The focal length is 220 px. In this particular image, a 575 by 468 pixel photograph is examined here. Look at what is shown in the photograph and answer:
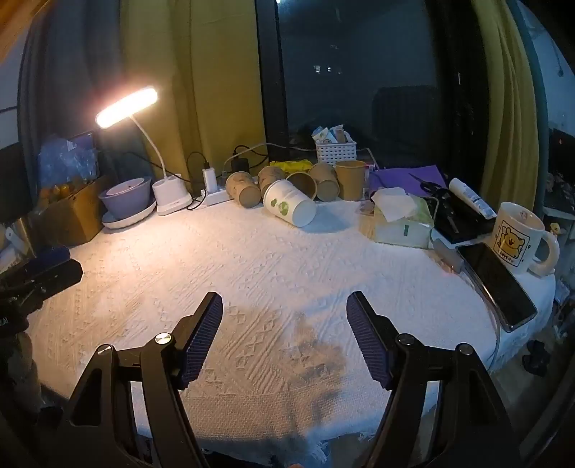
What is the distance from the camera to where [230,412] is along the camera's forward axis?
0.14 meters

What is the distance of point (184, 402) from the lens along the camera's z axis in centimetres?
14.2

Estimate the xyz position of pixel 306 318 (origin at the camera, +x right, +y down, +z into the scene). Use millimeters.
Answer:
(24, 88, 224)

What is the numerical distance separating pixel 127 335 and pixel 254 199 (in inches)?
14.82

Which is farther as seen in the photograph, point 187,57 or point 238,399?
point 187,57

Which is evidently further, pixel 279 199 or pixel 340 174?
pixel 340 174

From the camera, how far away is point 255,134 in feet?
1.83

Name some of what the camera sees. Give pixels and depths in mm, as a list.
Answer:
- lit desk lamp [126,108]: 321 mm

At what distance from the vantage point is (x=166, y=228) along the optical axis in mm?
445

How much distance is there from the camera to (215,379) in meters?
0.17

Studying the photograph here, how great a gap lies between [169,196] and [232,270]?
36.8cm

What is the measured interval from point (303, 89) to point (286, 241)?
488mm

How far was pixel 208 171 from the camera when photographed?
20.56 inches

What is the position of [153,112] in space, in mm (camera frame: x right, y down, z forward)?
(-333, -314, 430)

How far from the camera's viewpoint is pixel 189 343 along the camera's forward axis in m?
0.07

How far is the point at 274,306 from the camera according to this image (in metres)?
0.24

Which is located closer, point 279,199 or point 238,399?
point 238,399

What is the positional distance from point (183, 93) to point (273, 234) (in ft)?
1.46
